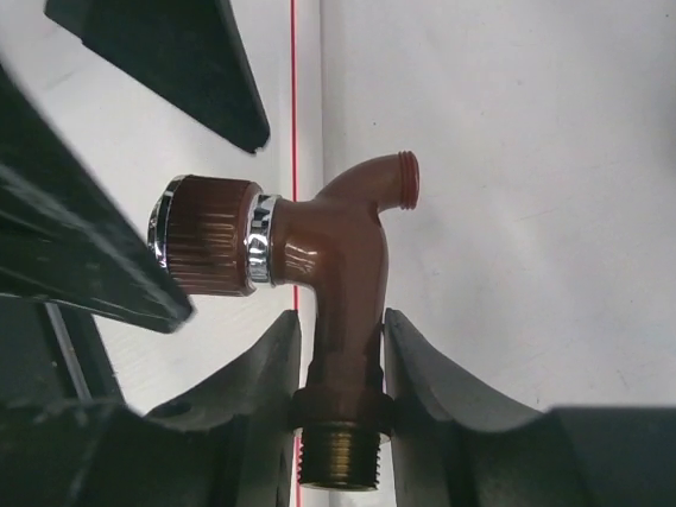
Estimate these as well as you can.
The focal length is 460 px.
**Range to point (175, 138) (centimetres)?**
Looks like 31.9 cm.

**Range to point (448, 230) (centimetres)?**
Looks like 26.7 cm.

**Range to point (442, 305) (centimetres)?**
Looks like 26.1 cm.

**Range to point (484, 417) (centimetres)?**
Looks like 6.8 cm.

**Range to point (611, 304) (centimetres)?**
Looks like 24.1 cm.

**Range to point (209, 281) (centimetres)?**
Looks like 13.6 cm.

